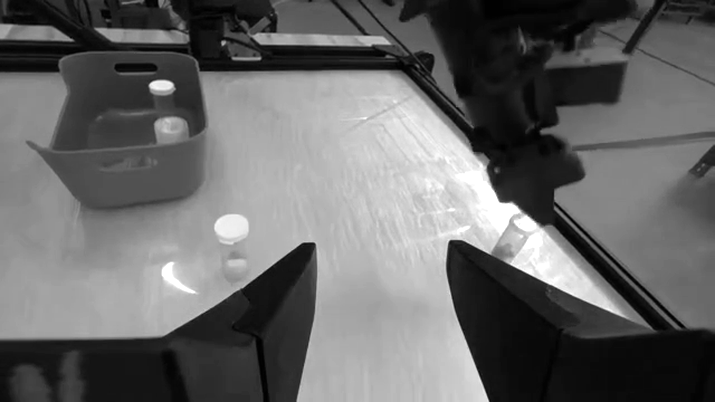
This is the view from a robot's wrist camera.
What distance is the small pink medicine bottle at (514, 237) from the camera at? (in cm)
35

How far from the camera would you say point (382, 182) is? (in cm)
45

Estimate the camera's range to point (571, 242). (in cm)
43

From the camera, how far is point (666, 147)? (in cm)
266

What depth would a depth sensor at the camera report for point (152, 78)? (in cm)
46

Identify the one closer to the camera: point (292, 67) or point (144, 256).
point (144, 256)

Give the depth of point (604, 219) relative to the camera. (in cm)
192

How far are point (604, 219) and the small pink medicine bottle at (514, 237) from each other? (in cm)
196

